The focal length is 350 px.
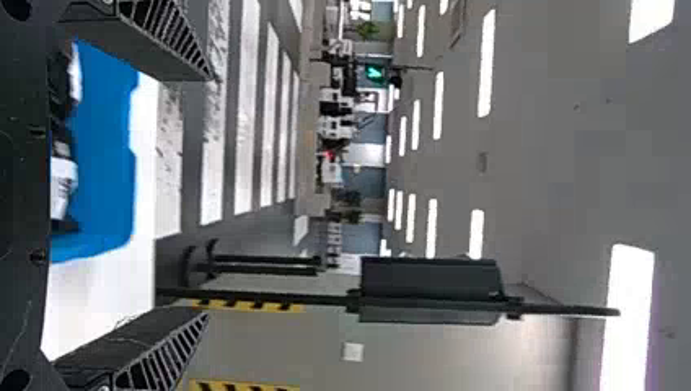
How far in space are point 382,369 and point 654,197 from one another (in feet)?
6.04

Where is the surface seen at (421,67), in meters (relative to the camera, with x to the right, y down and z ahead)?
(1.536, -2.586, 7.212)

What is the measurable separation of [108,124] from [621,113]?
2542mm

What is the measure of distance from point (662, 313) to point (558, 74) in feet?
5.99

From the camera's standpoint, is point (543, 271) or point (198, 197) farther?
point (543, 271)

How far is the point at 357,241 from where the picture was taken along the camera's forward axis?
32.443 ft

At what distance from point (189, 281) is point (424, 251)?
520.4cm

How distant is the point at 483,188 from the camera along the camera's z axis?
4117mm

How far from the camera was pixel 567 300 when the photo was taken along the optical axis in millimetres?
2484

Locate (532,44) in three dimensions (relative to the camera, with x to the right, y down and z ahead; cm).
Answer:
(166.0, -133.2, 312.7)

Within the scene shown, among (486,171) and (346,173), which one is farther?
(346,173)

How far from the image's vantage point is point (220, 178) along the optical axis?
9.099ft

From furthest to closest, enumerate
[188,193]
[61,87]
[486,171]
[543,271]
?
1. [486,171]
2. [543,271]
3. [188,193]
4. [61,87]

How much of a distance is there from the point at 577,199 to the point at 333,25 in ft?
23.63

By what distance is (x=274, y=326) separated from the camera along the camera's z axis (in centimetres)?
231.5

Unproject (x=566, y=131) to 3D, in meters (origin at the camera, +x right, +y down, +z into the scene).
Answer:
(1.621, -0.461, 2.580)

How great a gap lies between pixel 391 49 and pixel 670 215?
9132 millimetres

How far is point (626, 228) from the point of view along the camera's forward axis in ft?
6.49

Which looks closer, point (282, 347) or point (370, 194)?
point (282, 347)

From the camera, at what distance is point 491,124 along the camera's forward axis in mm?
3939

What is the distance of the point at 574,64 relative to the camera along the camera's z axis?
2.52 metres

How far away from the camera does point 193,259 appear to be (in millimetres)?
2290

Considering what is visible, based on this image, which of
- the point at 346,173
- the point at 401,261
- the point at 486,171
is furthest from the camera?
the point at 346,173
